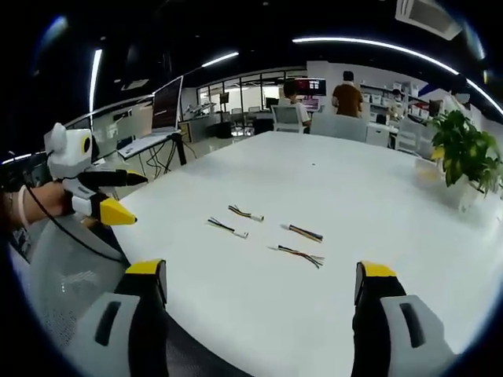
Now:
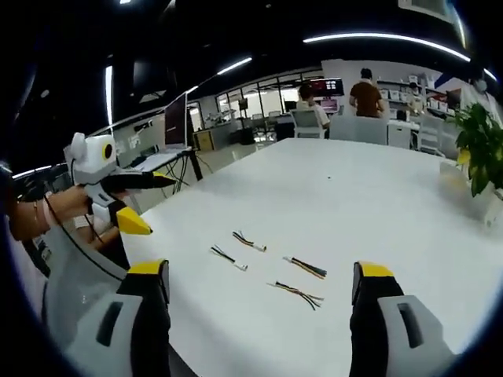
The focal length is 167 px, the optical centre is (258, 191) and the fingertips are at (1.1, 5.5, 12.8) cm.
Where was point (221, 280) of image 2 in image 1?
[221, 247]
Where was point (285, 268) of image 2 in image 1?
[284, 234]
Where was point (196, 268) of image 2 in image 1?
[195, 239]
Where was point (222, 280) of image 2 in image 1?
[223, 247]
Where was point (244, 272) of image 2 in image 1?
[245, 239]
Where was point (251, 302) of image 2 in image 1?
[255, 265]
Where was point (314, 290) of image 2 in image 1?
[314, 251]
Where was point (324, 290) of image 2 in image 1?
[323, 252]
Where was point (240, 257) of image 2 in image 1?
[238, 226]
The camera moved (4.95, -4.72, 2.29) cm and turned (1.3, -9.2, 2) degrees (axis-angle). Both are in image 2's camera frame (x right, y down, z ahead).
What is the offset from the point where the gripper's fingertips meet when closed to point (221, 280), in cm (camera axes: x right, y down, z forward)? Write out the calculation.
Match in image 1: (221, 247)
Lens distortion: too large to triangulate
Depth ≈ 25.2 cm
Right of the camera ≈ -6.3 cm
Down from the camera ≈ 15.3 cm
Offset = (right, down, depth) - fingertips = (-6.3, 15.3, 25.2) - (1.1, 5.5, 12.8) = (-7.4, 9.8, 12.4) cm
Between the fingers? no
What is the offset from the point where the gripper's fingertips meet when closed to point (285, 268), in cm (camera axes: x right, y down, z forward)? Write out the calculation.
Match in image 1: (284, 234)
Lens distortion: too large to triangulate
Depth ≈ 25.7 cm
Right of the camera ≈ 4.6 cm
Down from the camera ≈ 13.0 cm
Offset = (right, down, depth) - fingertips = (4.6, 13.0, 25.7) - (1.1, 5.5, 12.8) = (3.5, 7.5, 12.9) cm
Between the fingers? no
